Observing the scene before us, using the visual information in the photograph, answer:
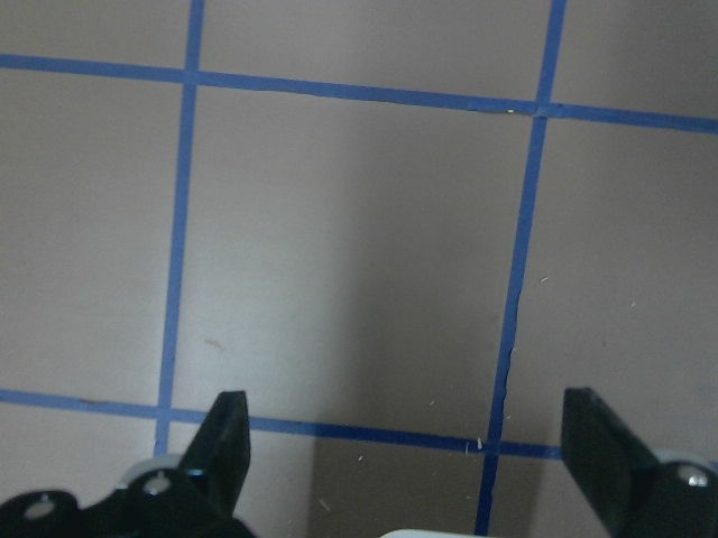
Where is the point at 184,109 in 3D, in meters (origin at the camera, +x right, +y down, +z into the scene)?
(-0.128, -0.110, 0.365)

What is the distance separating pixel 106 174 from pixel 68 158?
1.13 inches

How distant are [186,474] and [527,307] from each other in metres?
0.303

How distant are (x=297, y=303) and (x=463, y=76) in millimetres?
195

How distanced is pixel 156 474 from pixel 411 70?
31.9 cm

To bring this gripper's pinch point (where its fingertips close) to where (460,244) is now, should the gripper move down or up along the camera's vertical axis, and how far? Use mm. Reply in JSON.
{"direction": "up", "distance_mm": 54}

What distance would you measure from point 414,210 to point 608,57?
0.545 feet

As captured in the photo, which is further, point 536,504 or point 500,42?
point 536,504

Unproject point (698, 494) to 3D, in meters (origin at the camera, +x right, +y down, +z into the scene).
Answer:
(0.058, 0.040, 0.092)

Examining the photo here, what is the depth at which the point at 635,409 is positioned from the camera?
373mm

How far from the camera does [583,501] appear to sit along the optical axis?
1.245ft

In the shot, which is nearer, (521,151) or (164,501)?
(164,501)

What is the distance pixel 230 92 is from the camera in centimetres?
36.4

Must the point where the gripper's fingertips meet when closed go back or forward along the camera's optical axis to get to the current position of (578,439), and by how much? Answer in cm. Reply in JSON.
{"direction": "back", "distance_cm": 2.7}

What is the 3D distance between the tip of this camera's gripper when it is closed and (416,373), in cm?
22.1

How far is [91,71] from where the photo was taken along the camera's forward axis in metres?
0.364

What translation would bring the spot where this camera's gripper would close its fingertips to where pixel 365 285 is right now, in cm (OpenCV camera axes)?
(-1.4, -2.6, 21.3)

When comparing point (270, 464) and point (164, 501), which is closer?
point (164, 501)

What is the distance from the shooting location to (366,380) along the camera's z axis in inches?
14.86

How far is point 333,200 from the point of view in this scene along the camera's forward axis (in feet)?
1.207

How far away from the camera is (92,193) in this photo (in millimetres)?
372

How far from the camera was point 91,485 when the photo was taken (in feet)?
1.278

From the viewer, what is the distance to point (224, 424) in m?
0.124

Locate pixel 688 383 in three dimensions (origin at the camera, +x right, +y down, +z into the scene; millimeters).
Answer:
(227, 83, 371)
